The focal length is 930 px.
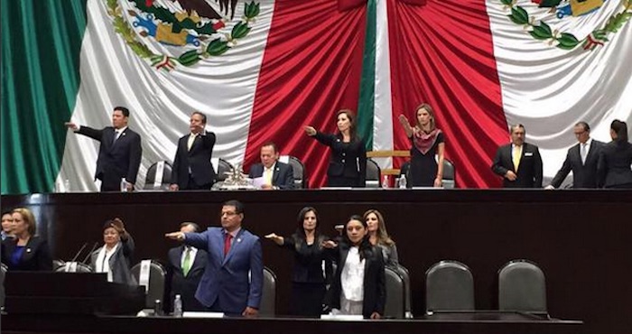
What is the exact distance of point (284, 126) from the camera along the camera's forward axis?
449 inches

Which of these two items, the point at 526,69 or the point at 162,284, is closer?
the point at 162,284

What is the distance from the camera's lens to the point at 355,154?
8.62m

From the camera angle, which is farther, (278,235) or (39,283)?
(278,235)

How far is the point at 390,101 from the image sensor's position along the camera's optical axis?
11.2 metres

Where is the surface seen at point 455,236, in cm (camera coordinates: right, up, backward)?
(122, -61, -814)

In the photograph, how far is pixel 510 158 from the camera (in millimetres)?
9203

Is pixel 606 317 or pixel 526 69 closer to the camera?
pixel 606 317

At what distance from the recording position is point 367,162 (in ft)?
30.8

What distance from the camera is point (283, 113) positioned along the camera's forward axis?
451 inches

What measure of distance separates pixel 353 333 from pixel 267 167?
3.85 meters

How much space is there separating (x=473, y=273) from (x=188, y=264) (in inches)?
96.7

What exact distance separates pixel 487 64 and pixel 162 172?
4.06 m

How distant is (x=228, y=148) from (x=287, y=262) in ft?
12.1

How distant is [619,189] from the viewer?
8.37 metres

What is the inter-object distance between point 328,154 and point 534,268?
3963 millimetres

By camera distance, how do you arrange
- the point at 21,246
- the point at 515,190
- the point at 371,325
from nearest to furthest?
1. the point at 371,325
2. the point at 21,246
3. the point at 515,190

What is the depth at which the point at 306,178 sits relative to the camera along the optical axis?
32.7ft

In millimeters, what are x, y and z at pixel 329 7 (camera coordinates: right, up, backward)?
(173, 1967, -11461)

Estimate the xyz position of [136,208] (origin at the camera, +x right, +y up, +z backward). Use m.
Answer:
(-1.67, -0.38, -8.65)

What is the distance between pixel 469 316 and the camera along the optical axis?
6496 millimetres

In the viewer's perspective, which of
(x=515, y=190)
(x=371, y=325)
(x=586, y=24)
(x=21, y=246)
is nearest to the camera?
(x=371, y=325)

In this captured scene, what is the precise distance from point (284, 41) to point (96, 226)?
12.8 ft
